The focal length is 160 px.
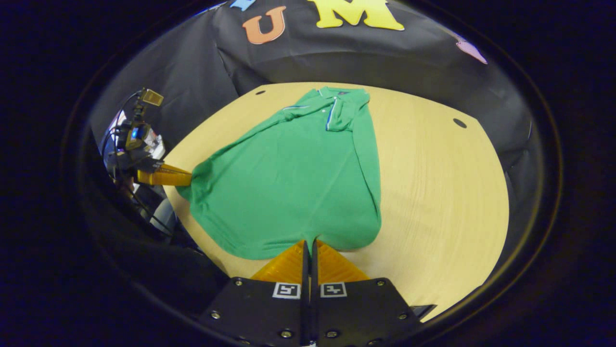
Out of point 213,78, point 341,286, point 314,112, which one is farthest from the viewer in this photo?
point 213,78

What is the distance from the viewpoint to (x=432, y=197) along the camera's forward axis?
18.6cm

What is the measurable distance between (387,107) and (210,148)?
1.766 ft

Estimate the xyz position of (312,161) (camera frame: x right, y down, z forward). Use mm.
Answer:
(4, -33, 270)

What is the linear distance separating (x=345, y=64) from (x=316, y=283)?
0.722 m

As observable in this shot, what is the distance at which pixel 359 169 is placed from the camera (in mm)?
242

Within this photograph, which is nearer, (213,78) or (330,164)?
(330,164)

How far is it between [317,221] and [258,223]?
8.8 cm

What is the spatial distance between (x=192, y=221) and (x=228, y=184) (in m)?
0.122

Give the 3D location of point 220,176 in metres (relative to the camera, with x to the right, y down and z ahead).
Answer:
(-0.187, -0.004, 0.285)

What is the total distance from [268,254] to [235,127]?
0.425m

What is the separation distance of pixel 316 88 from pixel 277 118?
30.0 cm

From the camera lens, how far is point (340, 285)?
0.064m

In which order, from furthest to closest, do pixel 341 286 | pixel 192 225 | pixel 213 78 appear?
pixel 213 78 > pixel 192 225 > pixel 341 286

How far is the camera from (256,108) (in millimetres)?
489

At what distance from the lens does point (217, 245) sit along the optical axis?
0.196 m

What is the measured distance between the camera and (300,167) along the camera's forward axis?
0.266m

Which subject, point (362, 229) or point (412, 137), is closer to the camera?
point (362, 229)

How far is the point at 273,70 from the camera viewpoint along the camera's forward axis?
620 millimetres

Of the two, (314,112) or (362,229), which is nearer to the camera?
(362,229)

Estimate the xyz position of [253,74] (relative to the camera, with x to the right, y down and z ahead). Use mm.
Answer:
(-343, -712, 692)

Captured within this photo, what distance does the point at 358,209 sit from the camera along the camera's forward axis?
7.85 inches

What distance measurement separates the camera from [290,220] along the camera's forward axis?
0.209 m
